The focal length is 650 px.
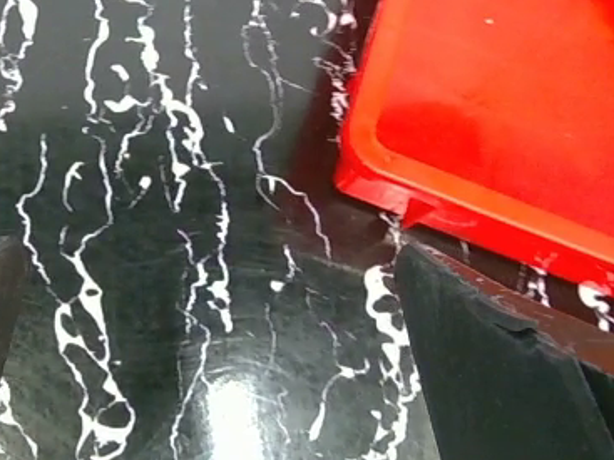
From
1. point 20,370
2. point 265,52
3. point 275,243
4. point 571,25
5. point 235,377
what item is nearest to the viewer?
point 20,370

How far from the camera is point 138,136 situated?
35.3 cm

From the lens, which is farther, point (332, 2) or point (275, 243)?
point (332, 2)

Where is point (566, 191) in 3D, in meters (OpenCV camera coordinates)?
(0.154, -0.024, 0.414)

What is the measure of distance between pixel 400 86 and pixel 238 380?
0.198m

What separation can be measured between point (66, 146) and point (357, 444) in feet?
0.716

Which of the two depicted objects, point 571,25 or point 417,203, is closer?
point 417,203

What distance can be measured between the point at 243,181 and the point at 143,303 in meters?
0.087

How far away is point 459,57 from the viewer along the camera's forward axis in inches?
16.44

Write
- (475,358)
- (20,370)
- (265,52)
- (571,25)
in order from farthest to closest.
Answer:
1. (571,25)
2. (265,52)
3. (20,370)
4. (475,358)

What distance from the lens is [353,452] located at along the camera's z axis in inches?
13.54

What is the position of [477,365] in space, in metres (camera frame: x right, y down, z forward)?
(0.027, 0.022, 0.113)

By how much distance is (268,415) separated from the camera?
13.24 inches

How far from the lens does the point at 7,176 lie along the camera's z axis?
327mm

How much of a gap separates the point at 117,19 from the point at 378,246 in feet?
0.660

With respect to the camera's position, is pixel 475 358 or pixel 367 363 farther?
pixel 367 363

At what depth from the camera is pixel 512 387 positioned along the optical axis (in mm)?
97

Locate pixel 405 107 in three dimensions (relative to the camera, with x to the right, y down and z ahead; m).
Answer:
(0.058, -0.074, 0.397)

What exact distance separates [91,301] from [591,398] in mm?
282

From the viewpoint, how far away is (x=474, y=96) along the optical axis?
41.3 cm

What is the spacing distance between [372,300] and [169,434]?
5.04 inches

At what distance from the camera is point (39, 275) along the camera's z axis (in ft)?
1.051

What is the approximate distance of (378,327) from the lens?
1.195 feet
